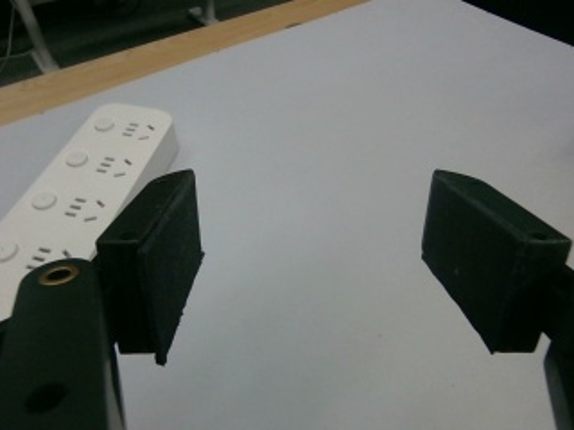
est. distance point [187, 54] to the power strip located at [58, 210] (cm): 30.1
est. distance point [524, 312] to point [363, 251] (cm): 21.0
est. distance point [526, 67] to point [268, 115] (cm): 34.4
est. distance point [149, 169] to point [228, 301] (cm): 11.8
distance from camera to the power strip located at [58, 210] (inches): 9.9
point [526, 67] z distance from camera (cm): 48.5
